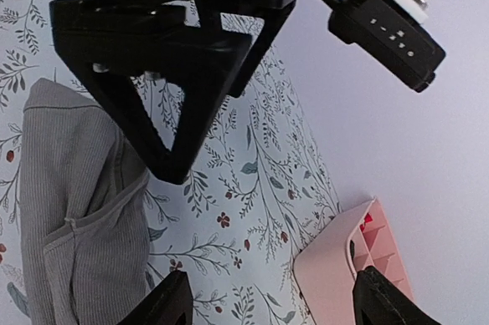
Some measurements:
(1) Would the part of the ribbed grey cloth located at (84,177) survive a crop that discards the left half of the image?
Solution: No
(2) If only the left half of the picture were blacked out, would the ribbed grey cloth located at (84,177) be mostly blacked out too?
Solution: Yes
